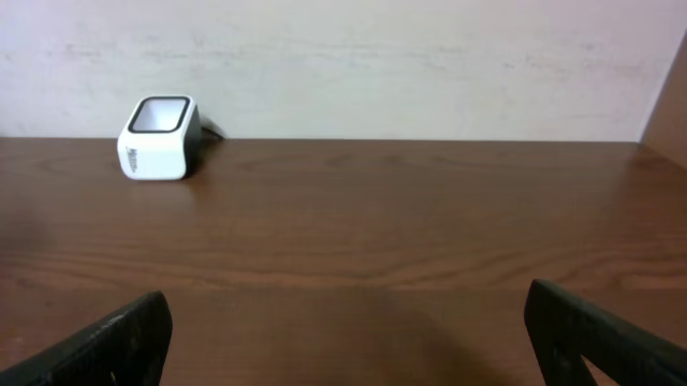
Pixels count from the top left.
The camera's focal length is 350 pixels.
Can you tell if point [379, 32] is closer to the camera than point [104, 201]? Return a boolean.
=> false
Is point [193, 280] more than 10 cm from where the picture was taken? Return a boolean.
=> true
Point [117, 255] — depth?
=> About 34.7 cm from the camera.
Say the depth of point [325, 228].
=> It's 38.6 cm away.
How far does point [598, 279] lie from the point of view of this shot?
=> Roughly 32.3 cm from the viewpoint.
How far would I have to move to get from point [193, 280] to point [117, 255] in a straight line?
=> Roughly 9.5 cm.
